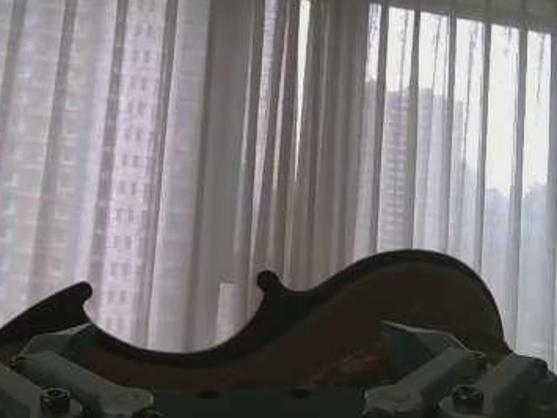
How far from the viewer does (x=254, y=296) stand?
2.486 m

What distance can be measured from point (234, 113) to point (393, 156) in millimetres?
724

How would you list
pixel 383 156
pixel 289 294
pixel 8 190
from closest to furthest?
1. pixel 289 294
2. pixel 8 190
3. pixel 383 156

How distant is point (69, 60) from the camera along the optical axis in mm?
2332

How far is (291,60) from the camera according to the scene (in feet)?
8.606

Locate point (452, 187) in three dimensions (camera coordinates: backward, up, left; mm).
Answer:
(-2818, 97, -758)

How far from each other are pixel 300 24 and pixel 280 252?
975mm

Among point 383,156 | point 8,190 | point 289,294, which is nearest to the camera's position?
point 289,294

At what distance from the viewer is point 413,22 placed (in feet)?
9.231

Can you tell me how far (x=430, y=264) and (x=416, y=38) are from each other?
4.004 ft

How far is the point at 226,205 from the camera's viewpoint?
98.32 inches

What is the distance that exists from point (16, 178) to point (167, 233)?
0.615m

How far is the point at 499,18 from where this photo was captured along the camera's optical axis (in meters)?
2.939

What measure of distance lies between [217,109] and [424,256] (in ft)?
3.328

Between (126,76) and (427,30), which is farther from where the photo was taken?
(427,30)

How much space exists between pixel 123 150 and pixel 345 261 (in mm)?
1023

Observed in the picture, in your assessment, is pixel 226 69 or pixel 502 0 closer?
pixel 226 69

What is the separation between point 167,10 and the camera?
2460 millimetres

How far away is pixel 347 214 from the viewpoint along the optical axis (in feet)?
8.744

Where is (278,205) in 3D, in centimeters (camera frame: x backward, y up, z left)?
(-256.8, 2.0, 0.5)

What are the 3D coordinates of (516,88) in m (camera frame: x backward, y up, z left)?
(-2.941, 0.553, -1.082)

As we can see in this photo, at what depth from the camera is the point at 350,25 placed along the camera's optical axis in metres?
2.726
